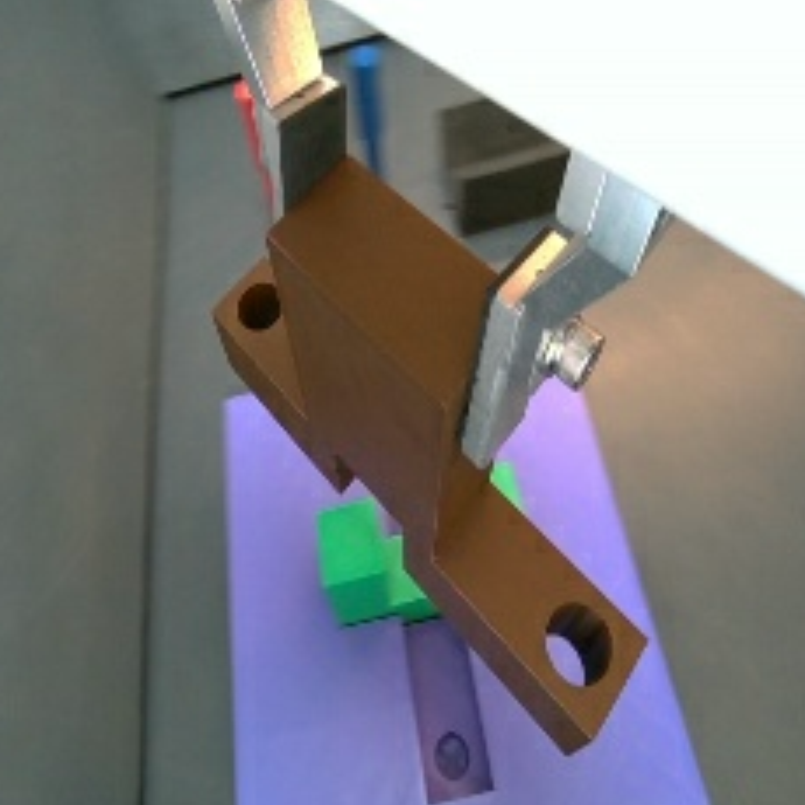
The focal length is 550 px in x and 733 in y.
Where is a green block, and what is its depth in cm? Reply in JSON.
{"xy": [355, 558], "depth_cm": 26.7}
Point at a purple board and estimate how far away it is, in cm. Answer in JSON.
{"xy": [330, 792], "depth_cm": 28.0}
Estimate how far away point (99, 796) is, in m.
0.322
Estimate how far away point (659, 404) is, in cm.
39.4
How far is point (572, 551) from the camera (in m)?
0.310
